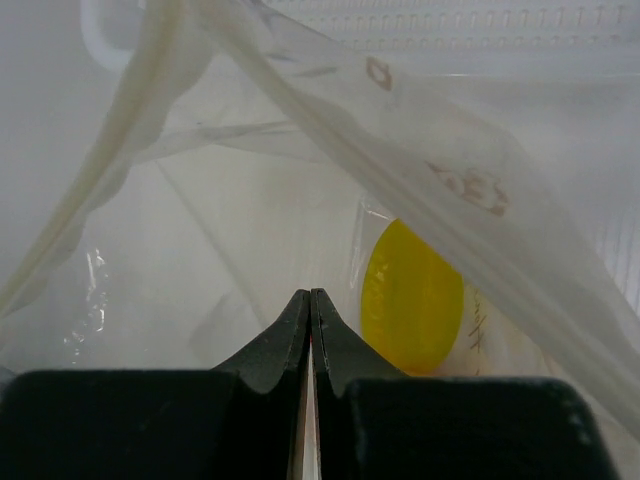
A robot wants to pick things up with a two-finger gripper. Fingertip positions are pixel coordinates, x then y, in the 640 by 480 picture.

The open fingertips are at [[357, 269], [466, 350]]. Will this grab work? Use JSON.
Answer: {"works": true}

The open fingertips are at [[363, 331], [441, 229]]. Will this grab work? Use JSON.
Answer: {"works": true}

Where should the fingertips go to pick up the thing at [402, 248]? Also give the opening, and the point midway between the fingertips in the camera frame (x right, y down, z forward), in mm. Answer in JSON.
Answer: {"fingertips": [[375, 232], [471, 338]], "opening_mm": 90, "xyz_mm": [66, 26, 254]}

